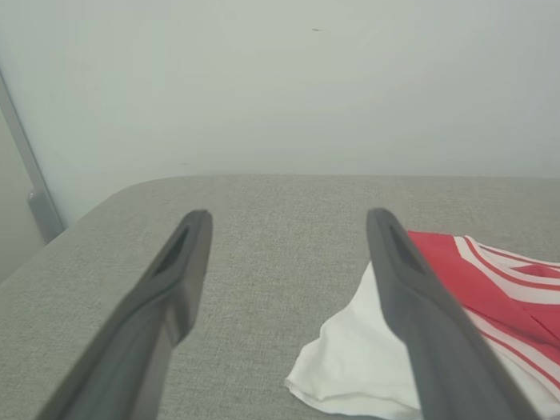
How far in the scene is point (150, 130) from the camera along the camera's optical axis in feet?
2.455

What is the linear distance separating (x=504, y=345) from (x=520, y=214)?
0.189 meters

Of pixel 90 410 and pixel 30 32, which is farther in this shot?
pixel 30 32

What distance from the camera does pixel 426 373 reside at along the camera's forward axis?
0.226 ft

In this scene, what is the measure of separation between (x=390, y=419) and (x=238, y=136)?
0.574 meters

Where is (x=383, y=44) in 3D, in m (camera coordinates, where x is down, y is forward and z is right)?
(-0.254, 0.578, 0.157)

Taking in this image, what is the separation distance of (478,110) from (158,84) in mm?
544

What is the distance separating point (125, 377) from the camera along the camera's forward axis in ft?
0.207

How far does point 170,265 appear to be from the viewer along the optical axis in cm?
8.6

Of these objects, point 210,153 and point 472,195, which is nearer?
point 472,195

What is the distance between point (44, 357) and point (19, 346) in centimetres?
3.1

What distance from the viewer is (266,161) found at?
0.728m

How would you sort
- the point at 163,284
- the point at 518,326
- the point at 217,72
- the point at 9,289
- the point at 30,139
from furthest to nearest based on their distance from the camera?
the point at 30,139
the point at 217,72
the point at 9,289
the point at 518,326
the point at 163,284

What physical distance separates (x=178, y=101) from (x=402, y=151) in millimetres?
408

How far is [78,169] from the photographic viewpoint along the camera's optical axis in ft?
2.744

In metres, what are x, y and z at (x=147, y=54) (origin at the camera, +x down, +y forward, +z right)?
(-0.268, 0.670, -0.229)

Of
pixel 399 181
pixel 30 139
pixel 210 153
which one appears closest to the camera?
pixel 399 181

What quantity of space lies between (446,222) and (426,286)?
1.056 feet

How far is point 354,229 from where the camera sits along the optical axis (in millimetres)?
376

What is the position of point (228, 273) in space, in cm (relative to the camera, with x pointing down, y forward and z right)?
(5.4, 34.2, -4.5)

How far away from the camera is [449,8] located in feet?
1.747

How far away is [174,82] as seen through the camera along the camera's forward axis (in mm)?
687

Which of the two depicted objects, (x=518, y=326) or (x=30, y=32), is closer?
(x=518, y=326)
